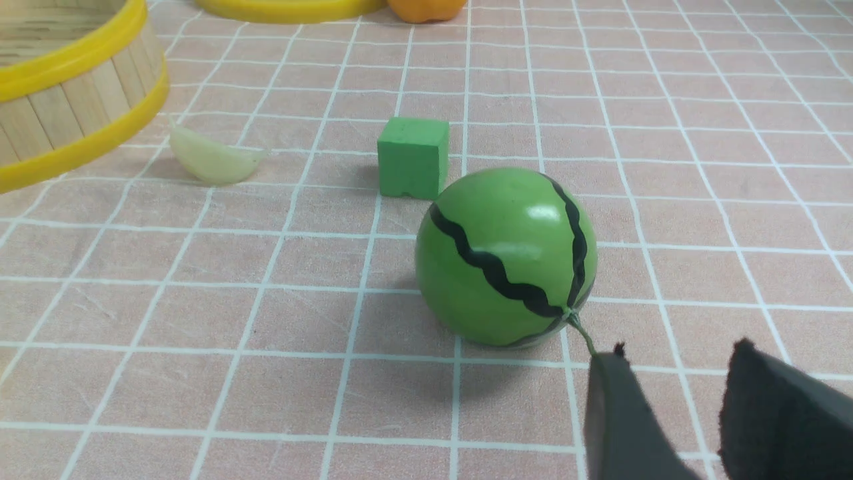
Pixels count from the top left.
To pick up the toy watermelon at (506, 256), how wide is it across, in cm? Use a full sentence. From the image, the width of the toy watermelon at (506, 256) is estimated at 7.2 cm.
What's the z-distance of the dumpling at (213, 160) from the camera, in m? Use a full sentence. Relative to the camera, the dumpling at (213, 160) sits at a depth of 0.354 m.
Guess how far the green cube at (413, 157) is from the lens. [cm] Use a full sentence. The camera sees the green cube at (413, 157) at a depth of 33.0 cm.
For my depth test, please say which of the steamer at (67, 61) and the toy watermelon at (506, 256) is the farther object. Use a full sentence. Of the steamer at (67, 61) and the toy watermelon at (506, 256), the one farther from the camera is the steamer.
